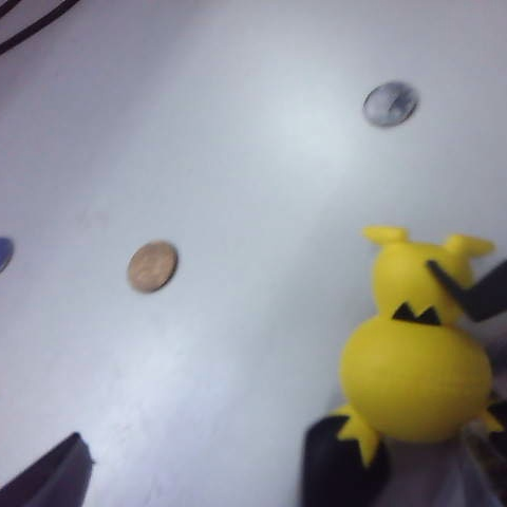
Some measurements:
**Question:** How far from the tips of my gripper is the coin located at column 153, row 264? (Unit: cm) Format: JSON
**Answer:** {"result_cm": 10}

